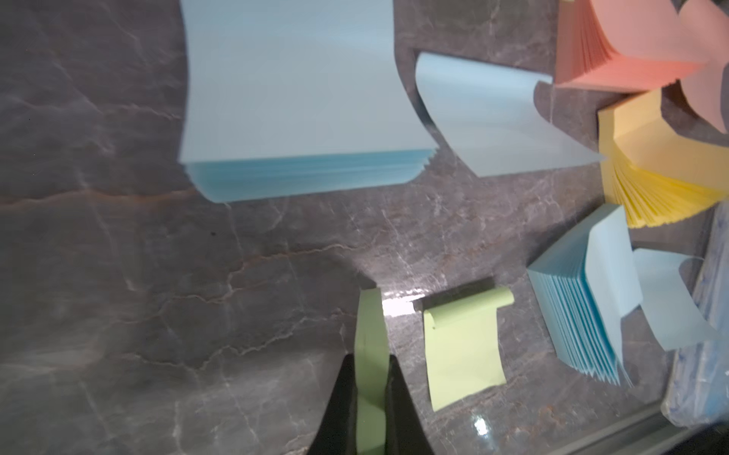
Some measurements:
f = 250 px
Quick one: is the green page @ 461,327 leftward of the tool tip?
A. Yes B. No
B
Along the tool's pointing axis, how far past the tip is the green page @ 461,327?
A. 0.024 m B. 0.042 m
B
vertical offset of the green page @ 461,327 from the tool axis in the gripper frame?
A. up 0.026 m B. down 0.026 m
B
